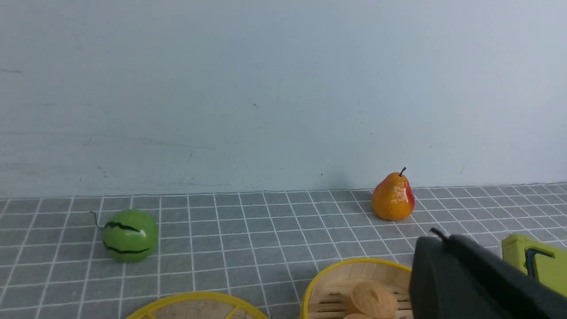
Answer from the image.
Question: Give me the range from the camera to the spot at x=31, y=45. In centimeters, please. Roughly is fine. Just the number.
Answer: 57

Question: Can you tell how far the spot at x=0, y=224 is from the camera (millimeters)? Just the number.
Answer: 628

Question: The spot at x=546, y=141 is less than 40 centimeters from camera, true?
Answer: no

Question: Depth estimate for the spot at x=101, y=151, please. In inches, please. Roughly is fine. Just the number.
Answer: 27

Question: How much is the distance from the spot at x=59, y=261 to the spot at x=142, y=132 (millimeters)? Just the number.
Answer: 235

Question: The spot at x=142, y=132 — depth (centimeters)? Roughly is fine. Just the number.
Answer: 68

